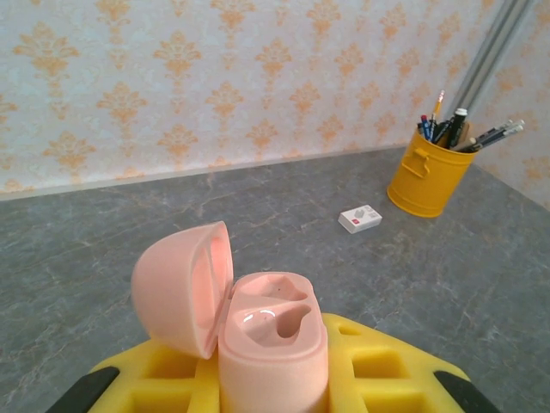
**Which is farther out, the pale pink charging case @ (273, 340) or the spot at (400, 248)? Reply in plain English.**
The spot at (400, 248) lies farther out.

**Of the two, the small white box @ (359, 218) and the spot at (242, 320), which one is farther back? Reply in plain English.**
The small white box @ (359, 218), I'd say.

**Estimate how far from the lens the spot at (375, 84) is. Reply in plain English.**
Around 61.9 centimeters.

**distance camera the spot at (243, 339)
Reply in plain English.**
Roughly 6.0 centimeters from the viewpoint.

